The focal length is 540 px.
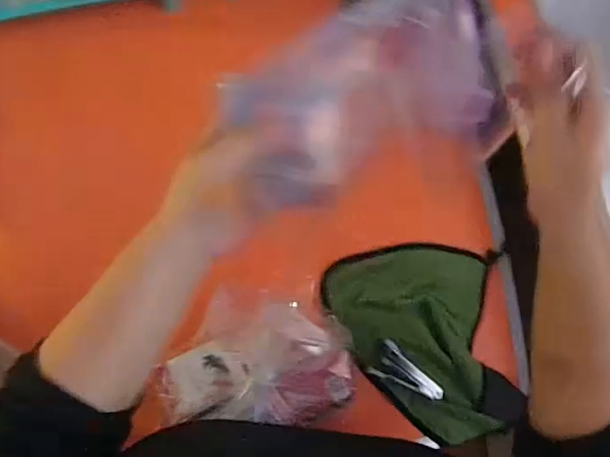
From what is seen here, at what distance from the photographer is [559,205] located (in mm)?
289

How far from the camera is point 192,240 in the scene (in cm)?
34.6

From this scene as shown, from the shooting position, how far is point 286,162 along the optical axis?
0.358m

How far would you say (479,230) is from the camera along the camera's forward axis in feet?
2.046

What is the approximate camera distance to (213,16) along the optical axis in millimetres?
626
